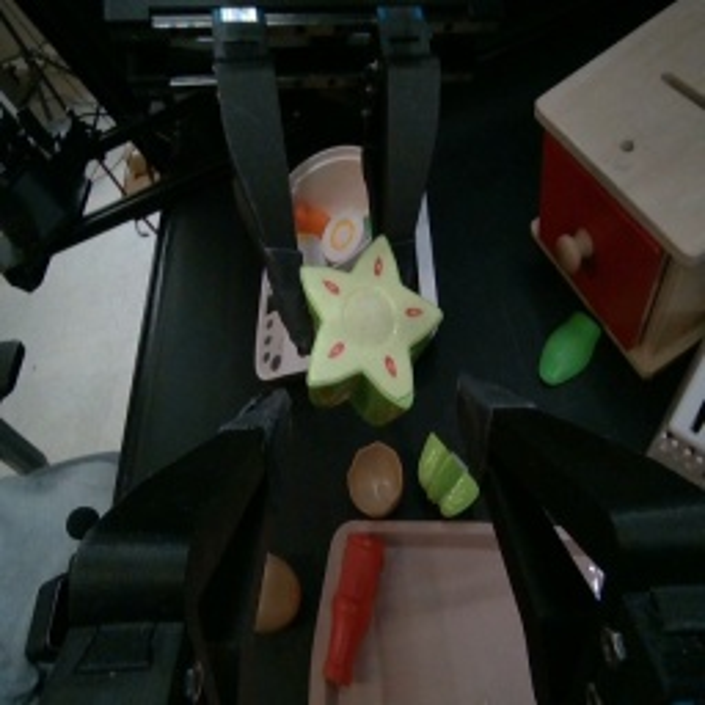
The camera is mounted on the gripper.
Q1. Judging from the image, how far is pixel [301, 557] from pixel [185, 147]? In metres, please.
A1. about 0.539 m

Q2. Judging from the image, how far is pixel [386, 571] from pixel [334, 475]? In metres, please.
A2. about 0.080 m

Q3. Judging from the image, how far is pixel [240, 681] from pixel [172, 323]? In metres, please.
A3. about 0.485 m

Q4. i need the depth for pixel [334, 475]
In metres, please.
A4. about 0.385 m

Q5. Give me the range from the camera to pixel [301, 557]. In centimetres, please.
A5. about 36.0 cm

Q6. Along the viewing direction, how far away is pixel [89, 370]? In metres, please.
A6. about 1.615 m

